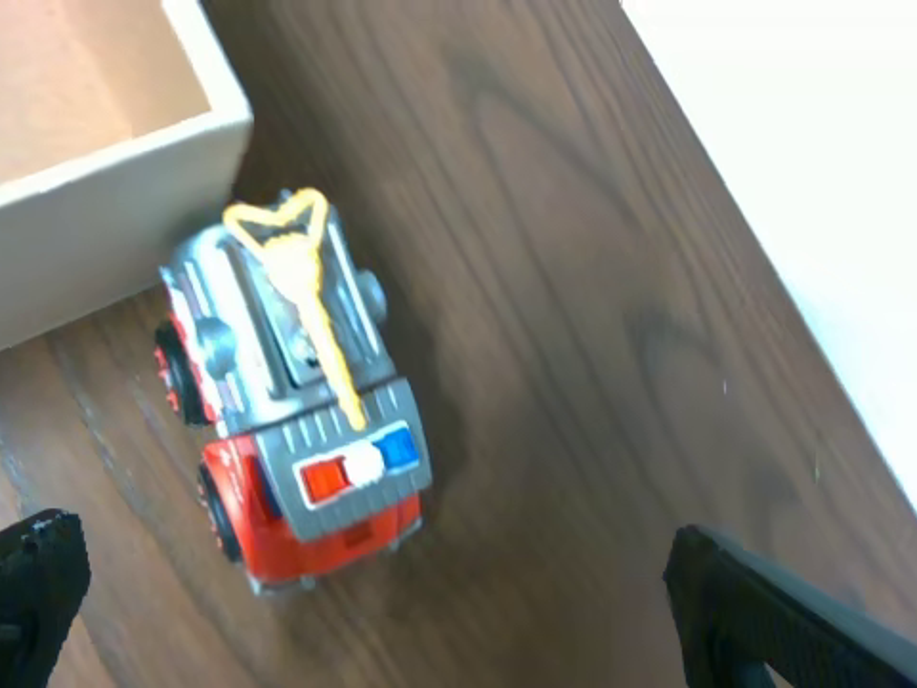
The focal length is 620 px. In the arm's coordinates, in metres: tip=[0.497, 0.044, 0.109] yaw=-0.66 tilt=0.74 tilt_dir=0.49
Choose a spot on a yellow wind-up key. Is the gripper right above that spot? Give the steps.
Yellow wind-up key: pixel (289, 251)
Spot straight below the gripper: (294, 543)
Gap right in the picture ≈ -0.006 m
Gap up in the picture ≈ 0.065 m
Picture right, in the arm's axes = (cos(yaw), sin(yaw)) = (cos(-0.66), sin(-0.66)) = (0.790, -0.613)
Picture up, in the arm's axes = (-sin(yaw), cos(yaw)) = (0.613, 0.790)
Move = gap right × picture right + gap up × picture up = -0.006 × (0.790, -0.613) + 0.065 × (0.613, 0.790) = (0.035, 0.055) m
Goal = tip + move = (0.497, 0.044) + (0.035, 0.055) = (0.532, 0.099) m
Distance to move = √(0.035² + 0.055²) = 0.065 m
Lined up (within 0.02 m)? 0.065 ≥ 0.02, so no
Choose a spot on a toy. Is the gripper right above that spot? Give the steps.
Toy: pixel (276, 365)
Spot straight below the gripper: (294, 543)
Gap right in the picture ≈ -0.006 m
Gap up in the picture ≈ 0.040 m
Picture right, in the arm's axes = (cos(yaw), sin(yaw)) = (cos(-0.66), sin(-0.66)) = (0.790, -0.613)
Picture up, in the arm's axes = (-sin(yaw), cos(yaw)) = (0.613, 0.790)
Move = gap right × picture right + gap up × picture up = -0.006 × (0.790, -0.613) + 0.040 × (0.613, 0.790) = (0.020, 0.035) m
Goal = tip + move = (0.497, 0.044) + (0.020, 0.035) = (0.517, 0.079) m
Distance to move = √(0.020² + 0.035²) = 0.040 m
Lined up (within 0.02 m)? 0.040 ≥ 0.02, so no
